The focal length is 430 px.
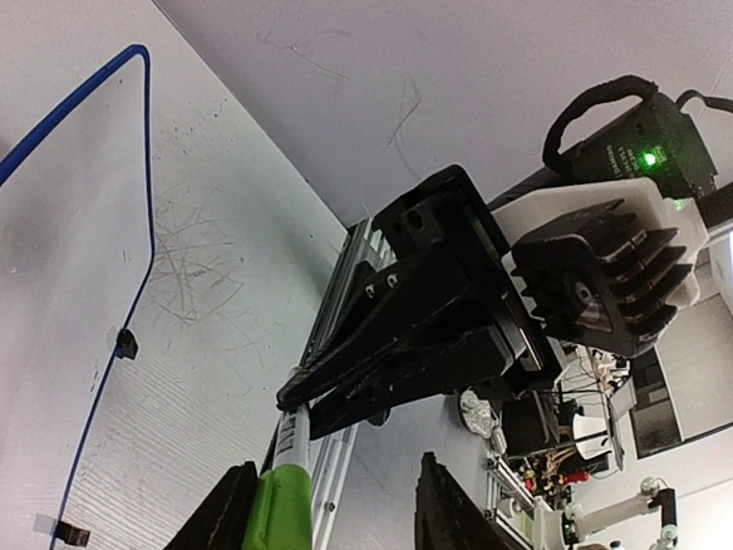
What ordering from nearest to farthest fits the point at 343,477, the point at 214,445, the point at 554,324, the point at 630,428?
the point at 554,324, the point at 214,445, the point at 343,477, the point at 630,428

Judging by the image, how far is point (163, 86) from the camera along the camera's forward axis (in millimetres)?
469

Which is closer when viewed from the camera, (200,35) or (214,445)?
(214,445)

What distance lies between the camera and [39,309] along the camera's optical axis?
0.519 ft

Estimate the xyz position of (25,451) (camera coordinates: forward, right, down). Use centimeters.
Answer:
(15.5, -17.1, 9.1)

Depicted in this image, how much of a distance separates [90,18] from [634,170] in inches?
22.95

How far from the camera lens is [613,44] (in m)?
0.471

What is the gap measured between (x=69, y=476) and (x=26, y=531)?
0.072 meters

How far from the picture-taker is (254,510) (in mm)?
78

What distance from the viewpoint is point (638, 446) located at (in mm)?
4359

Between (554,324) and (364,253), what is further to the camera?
(364,253)

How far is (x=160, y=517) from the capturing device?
28.7cm

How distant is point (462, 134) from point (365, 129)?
147 mm

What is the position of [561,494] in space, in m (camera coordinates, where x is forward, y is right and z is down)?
(3.488, 1.909, 2.113)

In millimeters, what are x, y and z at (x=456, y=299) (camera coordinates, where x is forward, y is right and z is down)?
(156, 33, 9)

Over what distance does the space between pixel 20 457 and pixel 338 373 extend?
170 millimetres

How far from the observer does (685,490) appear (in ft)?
11.128

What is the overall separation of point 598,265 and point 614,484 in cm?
534.3

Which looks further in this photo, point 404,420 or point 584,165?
point 404,420

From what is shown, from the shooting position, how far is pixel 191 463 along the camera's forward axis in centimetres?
33.4

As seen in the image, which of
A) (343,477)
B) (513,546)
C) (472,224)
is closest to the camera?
(472,224)

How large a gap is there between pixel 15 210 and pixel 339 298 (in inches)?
19.17

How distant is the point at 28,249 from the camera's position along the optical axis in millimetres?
138
